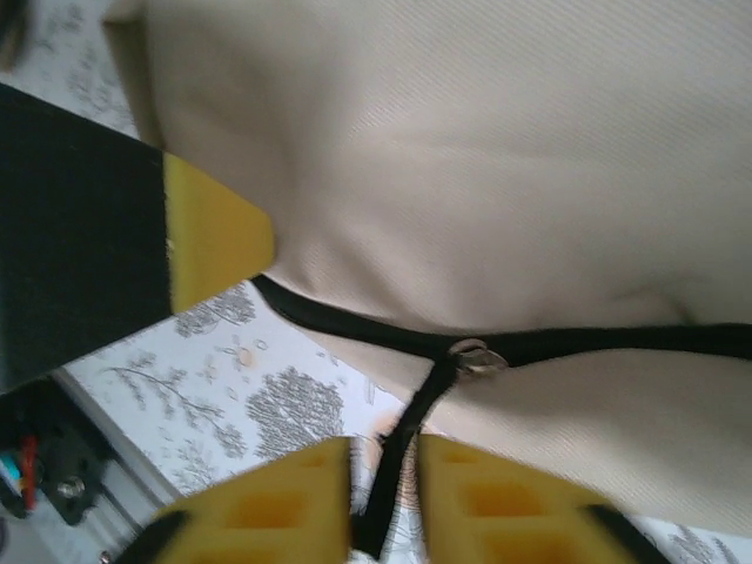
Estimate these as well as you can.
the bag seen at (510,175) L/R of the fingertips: right
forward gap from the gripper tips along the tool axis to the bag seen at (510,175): 93 mm
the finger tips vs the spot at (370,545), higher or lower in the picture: higher
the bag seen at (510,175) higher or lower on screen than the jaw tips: higher
